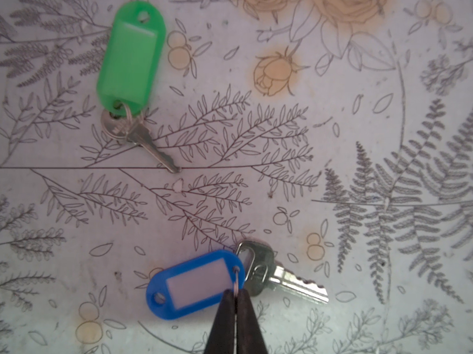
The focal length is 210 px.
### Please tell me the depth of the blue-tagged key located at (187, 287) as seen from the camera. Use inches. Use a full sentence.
Measured from the camera, the blue-tagged key located at (187, 287) is 4.0 in away.

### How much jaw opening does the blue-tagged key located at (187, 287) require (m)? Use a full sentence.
To grasp the blue-tagged key located at (187, 287), the gripper must open about 0.022 m.

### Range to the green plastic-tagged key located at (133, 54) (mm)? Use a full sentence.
The distance between the lens and the green plastic-tagged key located at (133, 54) is 95 mm.

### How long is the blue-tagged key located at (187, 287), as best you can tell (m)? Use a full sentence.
Measured along its longest side, the blue-tagged key located at (187, 287) is about 0.049 m.

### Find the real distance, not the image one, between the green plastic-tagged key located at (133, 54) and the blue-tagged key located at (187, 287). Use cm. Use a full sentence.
The direct distance between the green plastic-tagged key located at (133, 54) and the blue-tagged key located at (187, 287) works out to 10.4 cm.

